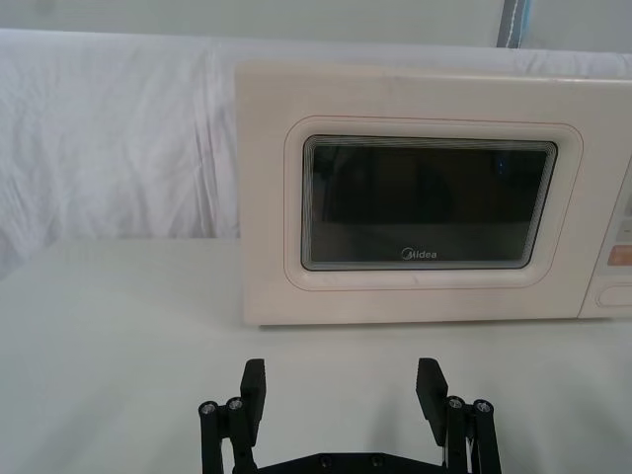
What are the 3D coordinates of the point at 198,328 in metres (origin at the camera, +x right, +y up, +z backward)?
(-0.126, -0.095, -0.411)

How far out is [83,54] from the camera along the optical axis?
584 millimetres

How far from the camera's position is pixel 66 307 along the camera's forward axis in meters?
0.440

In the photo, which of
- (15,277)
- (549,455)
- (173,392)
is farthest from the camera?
(15,277)

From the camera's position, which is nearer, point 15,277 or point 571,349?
point 571,349

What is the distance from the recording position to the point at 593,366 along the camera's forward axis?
1.187 feet

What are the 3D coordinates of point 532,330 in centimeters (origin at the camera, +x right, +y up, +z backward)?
(22.5, -9.7, -40.8)

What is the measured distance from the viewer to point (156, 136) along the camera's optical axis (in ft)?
2.076

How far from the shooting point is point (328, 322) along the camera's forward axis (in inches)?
15.31

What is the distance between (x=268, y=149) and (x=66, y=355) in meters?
0.275

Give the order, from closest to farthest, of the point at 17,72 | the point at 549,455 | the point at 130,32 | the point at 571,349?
the point at 549,455
the point at 571,349
the point at 17,72
the point at 130,32

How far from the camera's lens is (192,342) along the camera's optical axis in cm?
38.9

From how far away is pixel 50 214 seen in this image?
2.170 feet

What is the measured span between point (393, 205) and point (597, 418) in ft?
0.776

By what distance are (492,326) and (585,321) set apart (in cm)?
10.9

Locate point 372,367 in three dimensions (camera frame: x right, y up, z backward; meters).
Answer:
(0.049, -0.119, -0.357)

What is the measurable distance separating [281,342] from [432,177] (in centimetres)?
21.3

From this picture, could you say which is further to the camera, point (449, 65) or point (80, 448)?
point (449, 65)

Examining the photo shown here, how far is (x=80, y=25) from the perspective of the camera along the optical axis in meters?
0.761

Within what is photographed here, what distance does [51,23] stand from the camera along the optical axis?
755 millimetres

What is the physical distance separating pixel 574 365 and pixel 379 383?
188mm

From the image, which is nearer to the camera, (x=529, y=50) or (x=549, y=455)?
(x=549, y=455)

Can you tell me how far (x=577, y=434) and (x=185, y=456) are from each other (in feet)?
0.958
